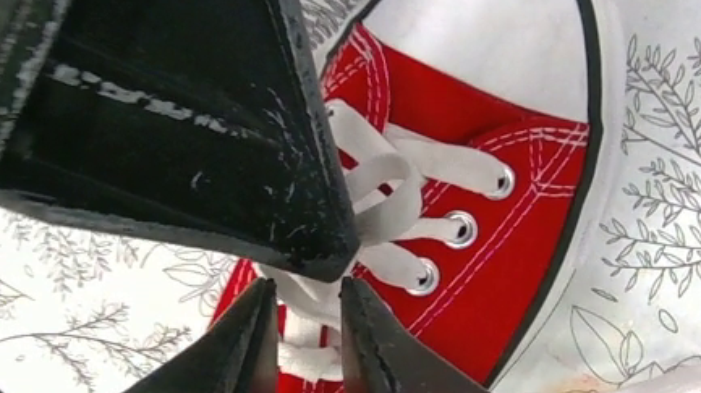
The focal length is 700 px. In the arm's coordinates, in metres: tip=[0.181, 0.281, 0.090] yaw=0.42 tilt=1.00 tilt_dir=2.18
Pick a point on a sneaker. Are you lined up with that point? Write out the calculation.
Sneaker: at (473, 70)
Spot straight below the gripper: (386, 287)
Error right in the image ≈ 0.034 m
Error up in the image ≈ 0.057 m
Image right, in the arm's axes = (cos(yaw), sin(yaw)) = (cos(0.42), sin(0.42)) = (0.913, 0.408)
Image up, in the arm's axes = (-sin(yaw), cos(yaw)) = (-0.408, 0.913)
Move = error right × image right + error up × image up = 0.034 × (0.913, 0.408) + 0.057 × (-0.408, 0.913) = (0.008, 0.066) m
Target = tip + move = (0.181, 0.281) + (0.008, 0.066) = (0.189, 0.347) m
Length of the move = √(0.008² + 0.066²) = 0.066 m
Lined up (within 0.02 m)? 0.066 ≥ 0.02, so no
